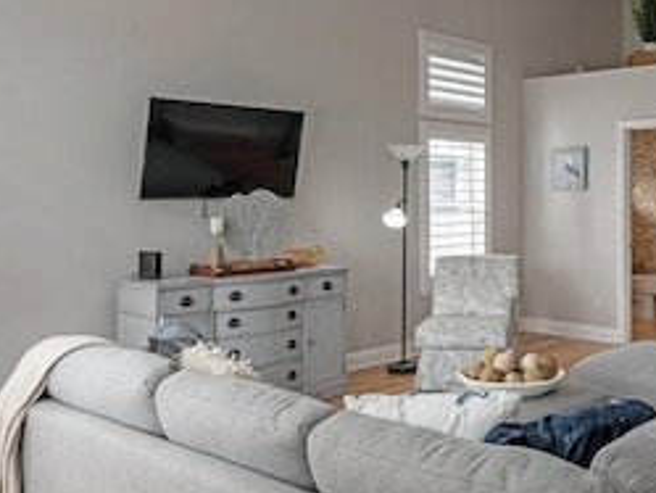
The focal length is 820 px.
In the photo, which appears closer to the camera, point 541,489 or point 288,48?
point 541,489

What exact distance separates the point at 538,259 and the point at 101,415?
5618 mm

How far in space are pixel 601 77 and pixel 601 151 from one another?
0.67m

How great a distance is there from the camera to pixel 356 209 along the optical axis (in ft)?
20.8

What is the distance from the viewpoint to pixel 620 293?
277 inches

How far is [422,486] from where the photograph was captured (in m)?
1.68

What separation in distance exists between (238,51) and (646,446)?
4.47 m

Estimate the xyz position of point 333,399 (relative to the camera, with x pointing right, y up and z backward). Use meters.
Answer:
(0.07, -0.99, -5.57)

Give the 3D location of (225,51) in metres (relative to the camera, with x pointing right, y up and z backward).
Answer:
(-0.62, 1.26, -5.52)

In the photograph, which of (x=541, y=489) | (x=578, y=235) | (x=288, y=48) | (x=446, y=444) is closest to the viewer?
(x=541, y=489)

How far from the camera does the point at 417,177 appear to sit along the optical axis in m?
6.72

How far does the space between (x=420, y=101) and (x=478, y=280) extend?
1680 millimetres

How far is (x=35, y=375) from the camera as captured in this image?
302cm

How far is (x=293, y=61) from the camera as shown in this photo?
19.3 ft

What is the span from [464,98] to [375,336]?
219 centimetres

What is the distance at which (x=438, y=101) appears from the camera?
22.4 feet

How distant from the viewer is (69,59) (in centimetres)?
490

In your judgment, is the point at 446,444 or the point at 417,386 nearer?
the point at 446,444

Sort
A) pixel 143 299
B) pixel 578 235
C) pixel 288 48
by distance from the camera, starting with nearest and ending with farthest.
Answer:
pixel 143 299, pixel 288 48, pixel 578 235

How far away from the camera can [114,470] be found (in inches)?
98.9

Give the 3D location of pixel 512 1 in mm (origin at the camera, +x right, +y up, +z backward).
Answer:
(1691, 2268, -7336)

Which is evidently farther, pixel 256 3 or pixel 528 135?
pixel 528 135

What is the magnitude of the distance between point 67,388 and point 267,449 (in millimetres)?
1052
